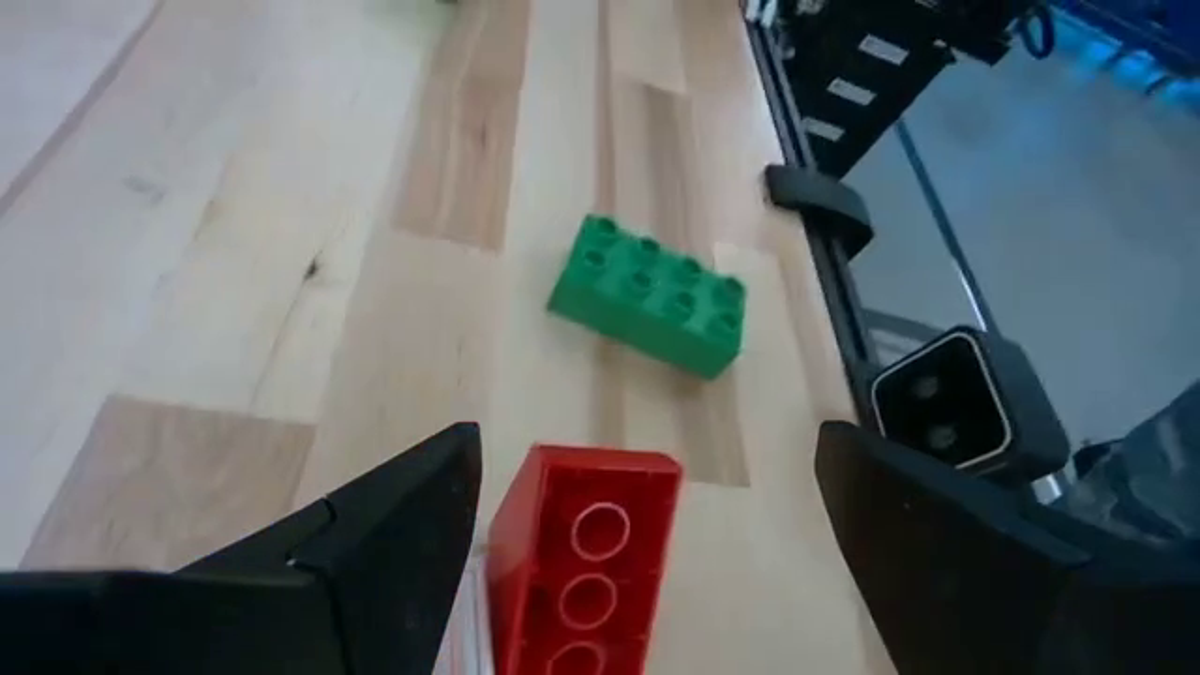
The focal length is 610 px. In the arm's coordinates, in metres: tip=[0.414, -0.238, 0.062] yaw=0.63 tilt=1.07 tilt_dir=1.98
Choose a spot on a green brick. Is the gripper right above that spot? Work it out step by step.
Green brick: at (645, 314)
Going straight down, the gripper lands at: (613, 499)
Error right in the image ≈ 0.021 m
Error up in the image ≈ 0.078 m
Image right, in the arm's axes = (cos(yaw), sin(yaw)) = (cos(0.63), sin(0.63)) = (0.808, 0.589)
Image up, in the arm's axes = (-sin(yaw), cos(yaw)) = (-0.589, 0.808)
Move = error right * image right + error up * image up = 0.021 * (0.808, 0.589) + 0.078 * (-0.589, 0.808) = (-0.029, 0.075) m
Goal = tip + move = (0.414, -0.238) + (-0.029, 0.075) = (0.385, -0.163) m
Length of the move = sqrt((-0.029)^2 + 0.075^2) = 0.080 m
Lined up (within 0.02 m)? 0.080 >= 0.02, so no
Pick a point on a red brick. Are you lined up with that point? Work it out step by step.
Red brick: at (584, 561)
Going straight down, the gripper lands at: (613, 499)
Error right in the image ≈ -0.003 m
Error up in the image ≈ -0.009 m
Image right, in the arm's axes = (cos(yaw), sin(yaw)) = (cos(0.63), sin(0.63)) = (0.808, 0.589)
Image up, in the arm's axes = (-sin(yaw), cos(yaw)) = (-0.589, 0.808)
Move = error right * image right + error up * image up = -0.003 * (0.808, 0.589) + (-0.009) * (-0.589, 0.808) = (0.003, -0.009) m
Goal = tip + move = (0.414, -0.238) + (0.003, -0.009) = (0.417, -0.247) m
Length of the move = sqrt(0.003^2 + (-0.009)^2) = 0.009 m
Lined up (within 0.02 m)? 0.009 < 0.02, so yes
